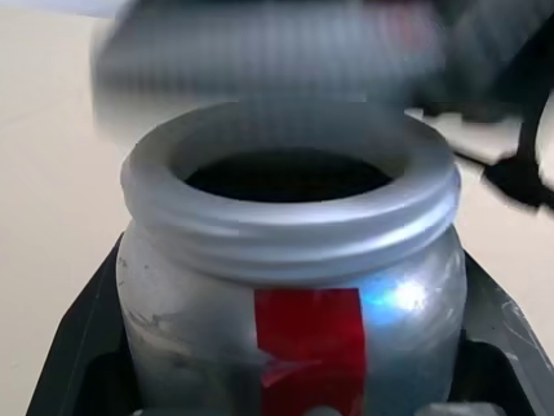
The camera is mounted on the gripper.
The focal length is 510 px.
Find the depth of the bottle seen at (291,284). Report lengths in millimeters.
66 mm
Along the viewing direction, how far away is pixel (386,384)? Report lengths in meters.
0.071 m
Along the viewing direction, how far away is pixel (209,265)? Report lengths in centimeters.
6.6 cm
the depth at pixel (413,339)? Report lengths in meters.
0.071 m
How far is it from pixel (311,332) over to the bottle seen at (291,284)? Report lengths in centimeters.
0.7 cm
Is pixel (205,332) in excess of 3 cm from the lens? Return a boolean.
True
